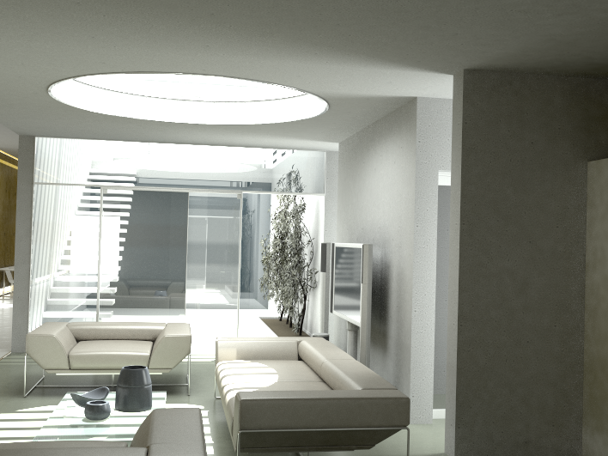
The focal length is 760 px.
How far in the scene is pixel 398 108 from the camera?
6809 mm

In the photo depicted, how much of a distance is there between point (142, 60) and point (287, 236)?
6.69 metres

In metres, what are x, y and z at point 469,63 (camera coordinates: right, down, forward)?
(1.11, -1.10, 5.09)

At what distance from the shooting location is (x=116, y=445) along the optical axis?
389cm

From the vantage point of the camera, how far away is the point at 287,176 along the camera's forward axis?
10122mm

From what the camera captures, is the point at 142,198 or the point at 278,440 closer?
the point at 278,440

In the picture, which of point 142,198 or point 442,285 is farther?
point 142,198

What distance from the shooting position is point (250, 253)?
53.0 ft

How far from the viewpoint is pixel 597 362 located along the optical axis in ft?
17.0

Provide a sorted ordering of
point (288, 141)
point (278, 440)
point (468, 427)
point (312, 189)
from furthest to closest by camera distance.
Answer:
point (312, 189) > point (288, 141) > point (468, 427) > point (278, 440)

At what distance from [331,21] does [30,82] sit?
122 inches

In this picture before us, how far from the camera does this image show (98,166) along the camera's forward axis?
973 cm

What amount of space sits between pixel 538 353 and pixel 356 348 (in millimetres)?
2606

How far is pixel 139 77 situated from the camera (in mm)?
7201

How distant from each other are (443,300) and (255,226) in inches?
393

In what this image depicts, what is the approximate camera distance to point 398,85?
231 inches

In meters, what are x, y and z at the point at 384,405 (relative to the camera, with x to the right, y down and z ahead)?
(0.47, 1.04, 4.46)

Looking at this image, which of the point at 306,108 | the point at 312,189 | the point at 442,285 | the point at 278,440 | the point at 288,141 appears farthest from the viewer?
the point at 312,189

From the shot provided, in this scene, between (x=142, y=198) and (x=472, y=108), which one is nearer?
(x=472, y=108)

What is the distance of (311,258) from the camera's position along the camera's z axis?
1072 centimetres

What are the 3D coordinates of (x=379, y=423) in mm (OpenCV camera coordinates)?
(441, 1147, 4455)

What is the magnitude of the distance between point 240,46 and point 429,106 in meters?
2.06

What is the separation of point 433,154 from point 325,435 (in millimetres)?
2756
